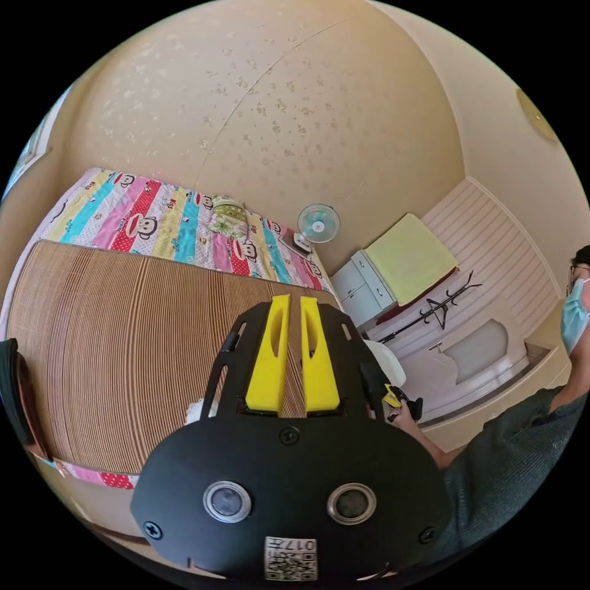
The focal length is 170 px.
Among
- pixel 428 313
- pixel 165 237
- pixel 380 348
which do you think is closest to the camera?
pixel 165 237

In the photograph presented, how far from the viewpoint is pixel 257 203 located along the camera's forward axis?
1332 millimetres

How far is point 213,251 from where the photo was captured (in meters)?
0.875

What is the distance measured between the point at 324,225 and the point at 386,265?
1.231 meters

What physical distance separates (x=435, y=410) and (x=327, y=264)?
280.9 cm

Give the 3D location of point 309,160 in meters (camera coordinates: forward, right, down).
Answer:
(1.123, 0.088, -1.139)

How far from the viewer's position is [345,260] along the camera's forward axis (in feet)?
8.050

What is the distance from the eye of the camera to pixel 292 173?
1.191 m

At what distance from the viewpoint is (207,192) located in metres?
1.077

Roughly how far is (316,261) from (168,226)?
124.5 cm

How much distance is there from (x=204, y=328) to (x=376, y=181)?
6.493ft

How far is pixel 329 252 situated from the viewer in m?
2.203

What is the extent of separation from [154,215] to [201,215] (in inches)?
12.74

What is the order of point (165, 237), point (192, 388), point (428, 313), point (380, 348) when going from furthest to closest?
point (428, 313)
point (380, 348)
point (165, 237)
point (192, 388)

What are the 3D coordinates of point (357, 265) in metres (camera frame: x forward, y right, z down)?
(2.283, 0.825, -0.494)

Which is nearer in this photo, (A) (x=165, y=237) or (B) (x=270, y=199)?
(A) (x=165, y=237)

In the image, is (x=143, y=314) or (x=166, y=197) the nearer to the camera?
(x=143, y=314)

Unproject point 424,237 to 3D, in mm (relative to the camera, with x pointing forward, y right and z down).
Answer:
(1809, 1656, -827)

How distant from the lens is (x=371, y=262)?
222.2 centimetres

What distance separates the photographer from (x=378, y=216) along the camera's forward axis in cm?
188.5

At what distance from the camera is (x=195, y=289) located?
674 millimetres

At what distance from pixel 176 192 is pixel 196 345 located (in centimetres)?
108.7

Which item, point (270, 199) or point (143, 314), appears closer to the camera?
point (143, 314)
